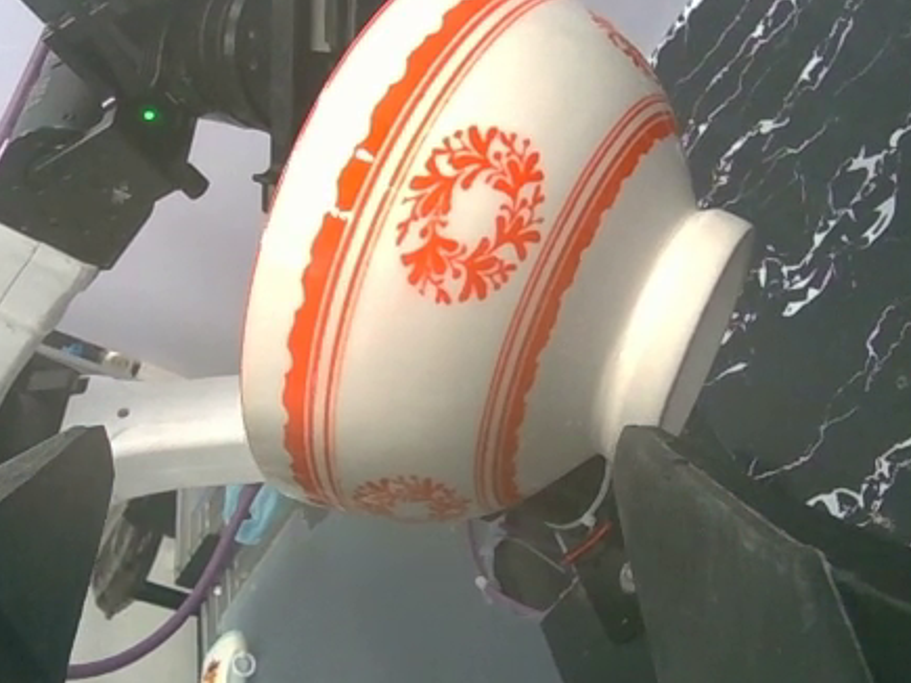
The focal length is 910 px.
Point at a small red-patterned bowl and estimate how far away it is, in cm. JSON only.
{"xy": [499, 277], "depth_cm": 13.5}
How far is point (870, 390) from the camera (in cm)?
41.9
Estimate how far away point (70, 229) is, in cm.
35.4
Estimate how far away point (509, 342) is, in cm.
13.8
